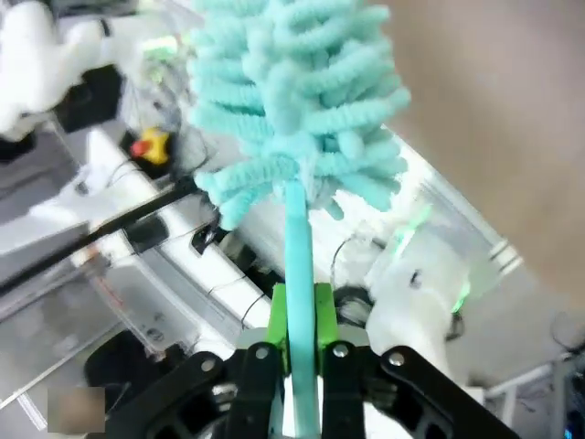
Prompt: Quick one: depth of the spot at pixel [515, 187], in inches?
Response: 13.2 inches

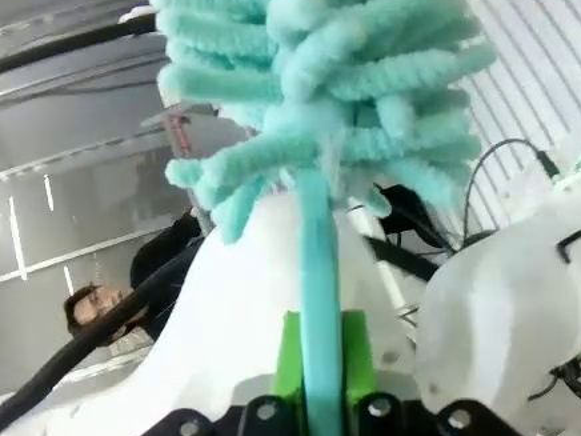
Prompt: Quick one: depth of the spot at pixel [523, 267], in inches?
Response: 11.4 inches

